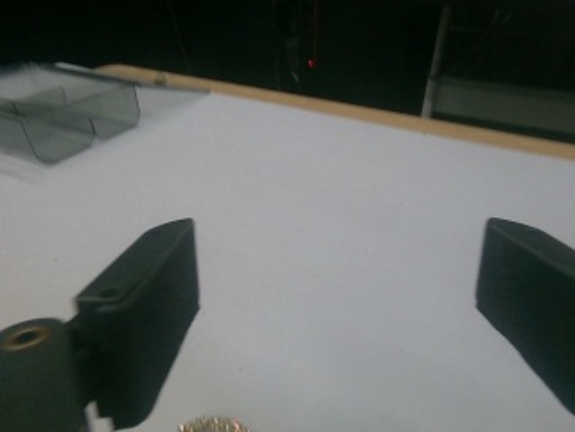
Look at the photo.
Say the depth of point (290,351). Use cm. 19.1
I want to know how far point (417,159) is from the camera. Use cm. 37.0
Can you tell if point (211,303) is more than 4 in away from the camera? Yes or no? yes
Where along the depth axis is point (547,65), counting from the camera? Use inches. 59.8
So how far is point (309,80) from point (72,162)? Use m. 1.857
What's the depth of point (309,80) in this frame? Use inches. 81.3
